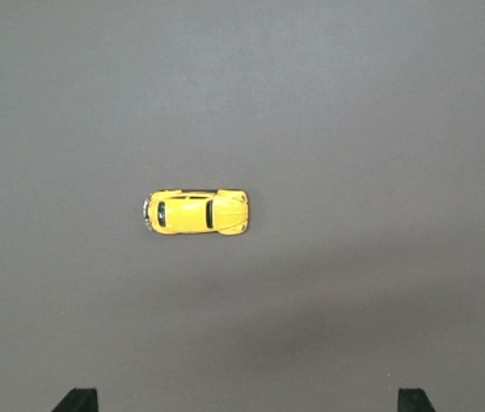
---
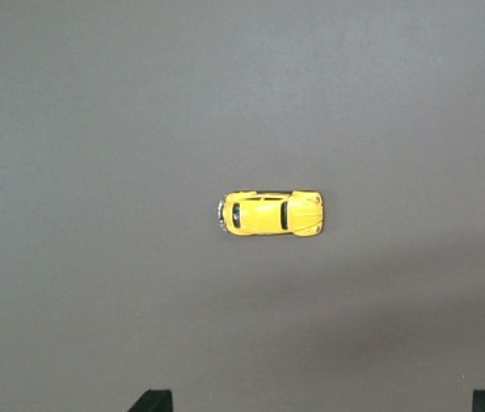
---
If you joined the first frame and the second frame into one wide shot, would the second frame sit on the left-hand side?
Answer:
yes
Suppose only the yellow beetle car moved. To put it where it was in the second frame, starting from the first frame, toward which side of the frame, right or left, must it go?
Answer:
right
